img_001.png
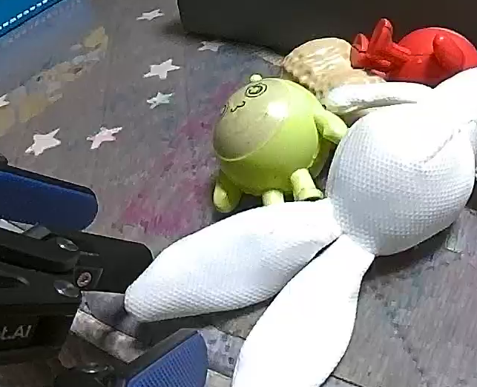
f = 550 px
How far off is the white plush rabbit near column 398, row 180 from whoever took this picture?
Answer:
19 cm.
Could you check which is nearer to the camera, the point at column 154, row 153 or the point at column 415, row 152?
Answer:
The point at column 415, row 152.
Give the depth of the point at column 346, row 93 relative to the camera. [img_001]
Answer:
24 cm.
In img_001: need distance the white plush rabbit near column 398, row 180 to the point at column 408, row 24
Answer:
14 cm.
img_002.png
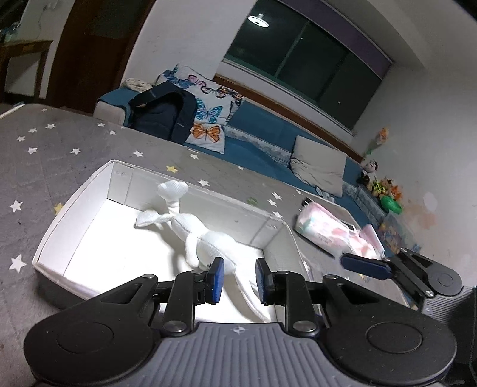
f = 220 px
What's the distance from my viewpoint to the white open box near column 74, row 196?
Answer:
18 cm.
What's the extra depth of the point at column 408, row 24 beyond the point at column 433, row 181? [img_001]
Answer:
9 cm.
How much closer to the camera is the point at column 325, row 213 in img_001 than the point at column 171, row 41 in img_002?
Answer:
116 cm.
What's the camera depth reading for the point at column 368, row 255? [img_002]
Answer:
45 cm.
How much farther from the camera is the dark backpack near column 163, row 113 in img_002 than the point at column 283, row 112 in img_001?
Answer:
88 cm.
